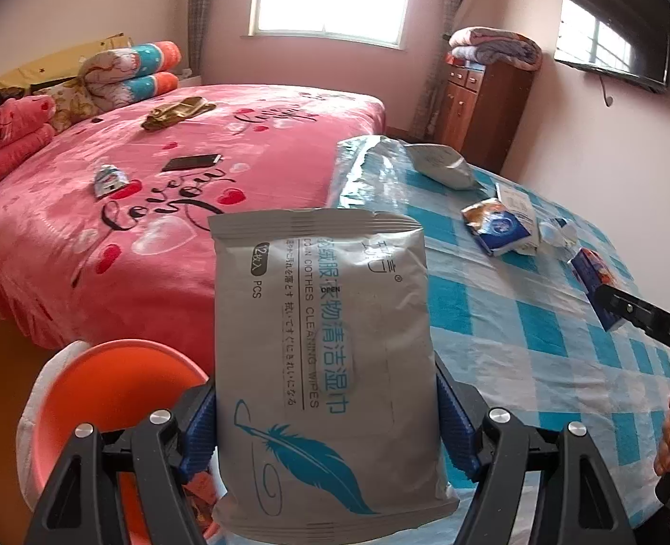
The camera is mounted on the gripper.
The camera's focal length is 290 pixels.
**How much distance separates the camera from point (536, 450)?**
6 cm

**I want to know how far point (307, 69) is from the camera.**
223 cm

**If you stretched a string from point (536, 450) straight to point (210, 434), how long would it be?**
10 cm

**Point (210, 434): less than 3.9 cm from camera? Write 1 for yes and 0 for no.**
0

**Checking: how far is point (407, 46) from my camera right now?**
194 cm

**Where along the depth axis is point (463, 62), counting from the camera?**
151 cm

